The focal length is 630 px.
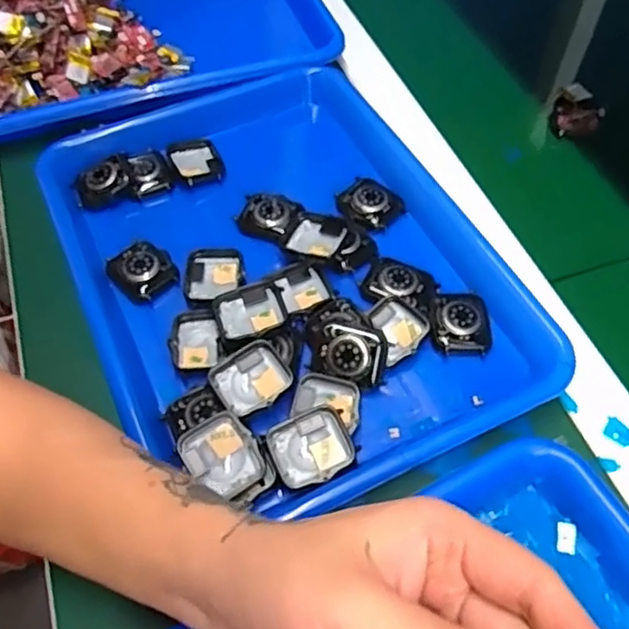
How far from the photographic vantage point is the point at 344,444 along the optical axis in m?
0.35

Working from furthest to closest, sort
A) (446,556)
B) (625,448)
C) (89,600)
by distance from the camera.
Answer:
1. (625,448)
2. (89,600)
3. (446,556)

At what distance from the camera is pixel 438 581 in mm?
215

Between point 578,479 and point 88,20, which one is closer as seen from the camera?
point 578,479

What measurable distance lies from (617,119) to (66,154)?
0.78 meters

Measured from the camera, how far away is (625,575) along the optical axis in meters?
0.31

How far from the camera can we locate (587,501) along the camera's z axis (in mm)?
322

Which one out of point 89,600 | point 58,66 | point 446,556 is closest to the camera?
point 446,556

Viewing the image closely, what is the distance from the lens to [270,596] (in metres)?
0.21

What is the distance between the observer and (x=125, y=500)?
0.873 ft

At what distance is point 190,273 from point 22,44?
26.7 centimetres

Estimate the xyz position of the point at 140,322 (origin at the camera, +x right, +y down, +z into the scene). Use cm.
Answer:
(-11.3, 0.5, 40.8)

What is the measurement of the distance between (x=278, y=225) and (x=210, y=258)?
5.3cm

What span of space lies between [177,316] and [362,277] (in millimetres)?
124

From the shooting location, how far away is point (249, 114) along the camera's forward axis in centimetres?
50.8

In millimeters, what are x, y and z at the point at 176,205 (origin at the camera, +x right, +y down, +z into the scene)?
(-104, -82, 476)

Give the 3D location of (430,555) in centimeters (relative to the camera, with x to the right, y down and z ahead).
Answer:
(4.0, 8.2, 21.6)

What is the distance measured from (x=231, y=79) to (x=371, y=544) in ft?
1.31

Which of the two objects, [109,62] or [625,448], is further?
[109,62]

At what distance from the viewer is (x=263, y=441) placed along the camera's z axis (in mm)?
347

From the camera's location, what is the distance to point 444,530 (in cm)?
21.7

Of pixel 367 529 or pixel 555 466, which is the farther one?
pixel 555 466
